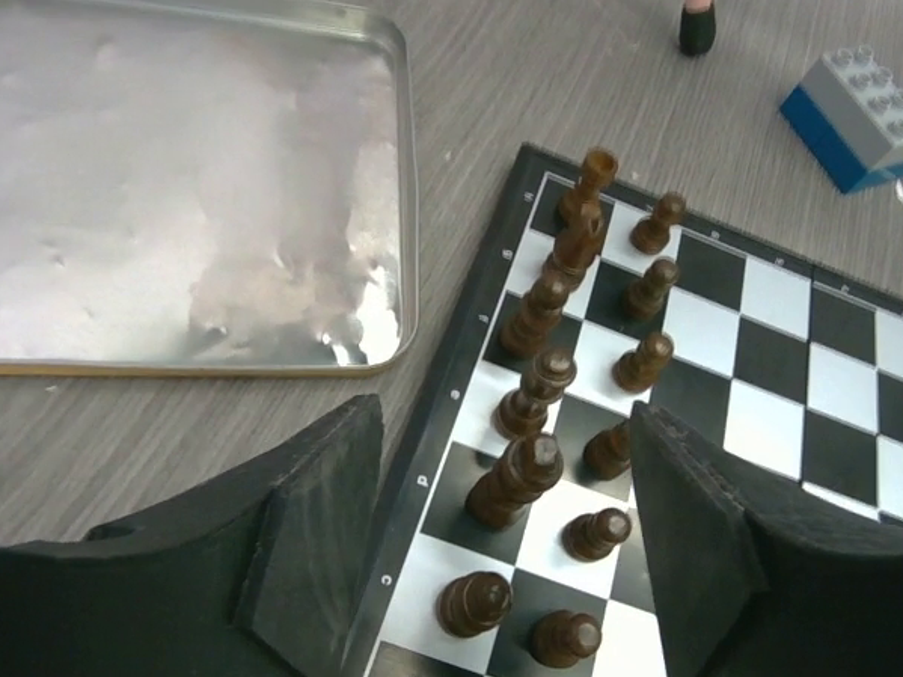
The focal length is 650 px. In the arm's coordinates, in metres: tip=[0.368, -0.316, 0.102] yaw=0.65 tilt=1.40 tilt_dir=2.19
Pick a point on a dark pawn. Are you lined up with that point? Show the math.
Dark pawn: at (526, 471)
Where the gripper would land, going straight down: (460, 497)
Gap right in the image ≈ 0.011 m
Gap up in the image ≈ -0.005 m, after correcting for the viewing angle (in raw pixels, the point is above the landing spot)
Image right, in the arm's axes = (cos(yaw), sin(yaw)) = (cos(0.65), sin(0.65)) = (0.796, 0.605)
Image up, in the arm's axes = (-sin(yaw), cos(yaw)) = (-0.605, 0.796)
Move = gap right * image right + gap up * image up = 0.011 * (0.796, 0.605) + (-0.005) * (-0.605, 0.796) = (0.012, 0.003) m
Goal = tip + move = (0.368, -0.316) + (0.012, 0.003) = (0.380, -0.313) m
Distance to move = sqrt(0.012^2 + 0.003^2) = 0.012 m
Lined up (within 0.02 m)? 0.012 < 0.02, so yes
